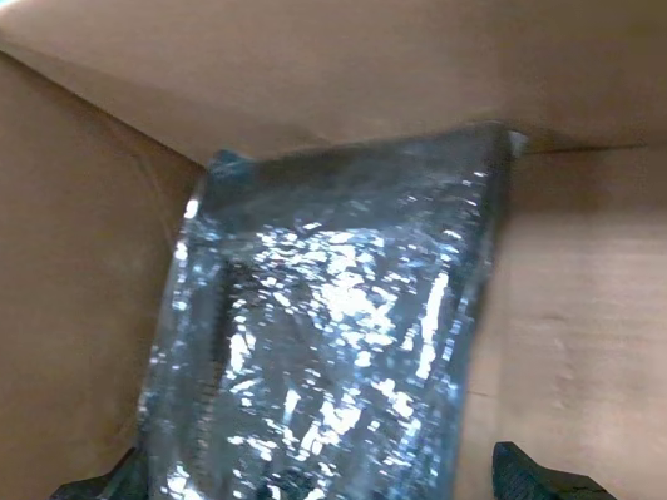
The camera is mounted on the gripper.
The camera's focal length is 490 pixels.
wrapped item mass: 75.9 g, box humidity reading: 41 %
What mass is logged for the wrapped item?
75.9 g
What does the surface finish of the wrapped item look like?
It's shiny, crinkled clear plastic with lots of bright white glare spots.
Give me the direct distance from the spot at (x=332, y=370) to the point at (x=504, y=90). Use inches.
roughly 5.2 inches
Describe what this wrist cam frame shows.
A dark item in shiny clear plastic wrap lies inside a brown cardboard box, with dark gripper fingertips at the bottom edge.
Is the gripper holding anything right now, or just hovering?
It doesn't look like it's gripping anything; the dark fingertips at the bottom edge are spread apart.
